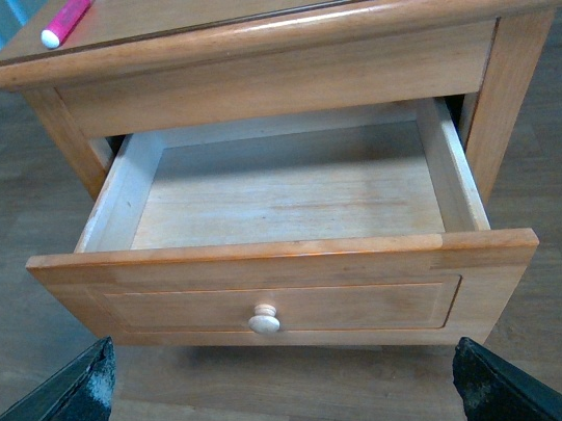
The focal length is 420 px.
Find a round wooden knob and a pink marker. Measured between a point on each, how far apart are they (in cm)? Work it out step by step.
Round wooden knob: at (264, 322), depth ≈ 32.8 cm
Pink marker: at (60, 33), depth ≈ 35.9 cm
Offset across the image ≈ 30.4 cm
Depth offset = 35.9 − 32.8 = 3.1 cm
Total distance = √(offset across the image² + depth offset²) = √(30.4² + 3.1²) = 30.6 cm
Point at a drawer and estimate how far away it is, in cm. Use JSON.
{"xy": [323, 228], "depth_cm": 42.9}
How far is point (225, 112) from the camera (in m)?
0.384
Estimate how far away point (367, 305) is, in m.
0.319
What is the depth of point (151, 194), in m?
0.510
